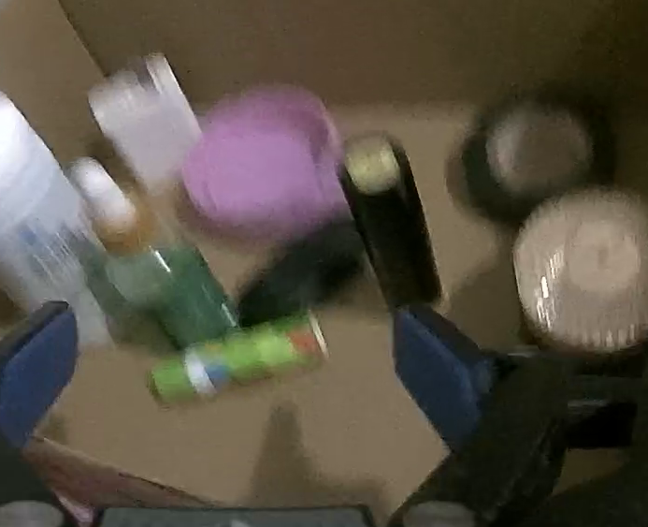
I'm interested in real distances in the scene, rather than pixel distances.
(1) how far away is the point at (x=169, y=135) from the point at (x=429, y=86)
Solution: Roughly 13.1 centimetres.
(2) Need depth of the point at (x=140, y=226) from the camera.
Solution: Roughly 23.6 centimetres.
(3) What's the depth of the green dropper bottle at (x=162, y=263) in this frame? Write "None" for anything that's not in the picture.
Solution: Roughly 24.5 centimetres.
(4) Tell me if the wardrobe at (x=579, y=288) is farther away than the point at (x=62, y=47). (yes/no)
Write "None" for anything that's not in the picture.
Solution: None
